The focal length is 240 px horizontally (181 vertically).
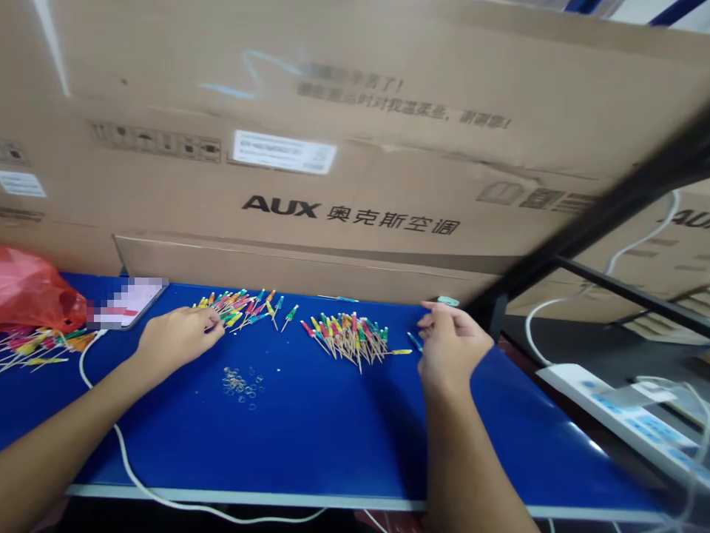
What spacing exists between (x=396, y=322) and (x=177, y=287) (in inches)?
19.22

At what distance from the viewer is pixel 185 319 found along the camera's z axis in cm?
26.7

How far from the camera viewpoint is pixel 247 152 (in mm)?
303

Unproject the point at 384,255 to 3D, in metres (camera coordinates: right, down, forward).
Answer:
(0.055, -0.030, 0.542)

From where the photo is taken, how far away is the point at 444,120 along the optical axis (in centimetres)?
37.4

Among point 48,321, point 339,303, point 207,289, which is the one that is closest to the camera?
point 48,321

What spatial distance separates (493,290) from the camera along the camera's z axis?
2.266ft

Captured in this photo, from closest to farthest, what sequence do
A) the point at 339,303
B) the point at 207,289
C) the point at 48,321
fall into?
the point at 48,321
the point at 207,289
the point at 339,303

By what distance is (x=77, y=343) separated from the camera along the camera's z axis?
257 millimetres

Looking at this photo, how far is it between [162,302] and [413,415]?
48.8 centimetres

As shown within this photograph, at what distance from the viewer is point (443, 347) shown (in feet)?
1.151

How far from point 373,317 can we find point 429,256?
0.674 feet

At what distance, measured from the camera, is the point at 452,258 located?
583 mm

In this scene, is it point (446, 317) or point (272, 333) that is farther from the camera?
point (272, 333)

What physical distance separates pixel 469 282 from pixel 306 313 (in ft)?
1.233

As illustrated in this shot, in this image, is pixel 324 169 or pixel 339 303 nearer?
pixel 324 169

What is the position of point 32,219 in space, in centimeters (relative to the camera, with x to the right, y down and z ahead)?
(-55.5, -11.1, 25.3)

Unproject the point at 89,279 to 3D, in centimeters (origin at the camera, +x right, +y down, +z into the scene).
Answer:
(-56.9, 4.1, 36.4)

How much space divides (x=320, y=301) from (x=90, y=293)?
0.517 metres

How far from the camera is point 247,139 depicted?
0.958 feet

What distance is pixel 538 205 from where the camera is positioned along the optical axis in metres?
0.528

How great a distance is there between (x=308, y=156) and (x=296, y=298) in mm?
377

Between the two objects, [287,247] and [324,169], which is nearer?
[324,169]
